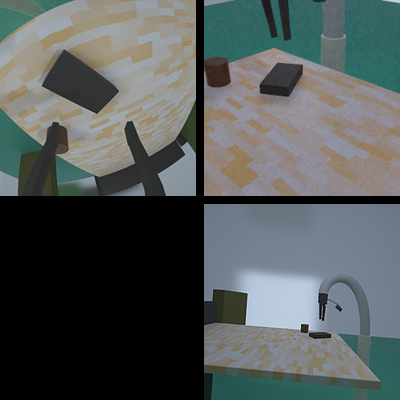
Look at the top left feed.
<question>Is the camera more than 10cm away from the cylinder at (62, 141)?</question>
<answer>yep</answer>
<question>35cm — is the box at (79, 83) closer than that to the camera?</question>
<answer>yep</answer>
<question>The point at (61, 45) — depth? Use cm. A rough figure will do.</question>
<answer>~17cm</answer>
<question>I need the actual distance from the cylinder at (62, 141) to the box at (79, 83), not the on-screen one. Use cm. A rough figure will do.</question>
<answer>~15cm</answer>
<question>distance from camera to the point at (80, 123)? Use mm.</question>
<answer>~298mm</answer>
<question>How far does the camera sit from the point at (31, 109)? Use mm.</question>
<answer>~228mm</answer>
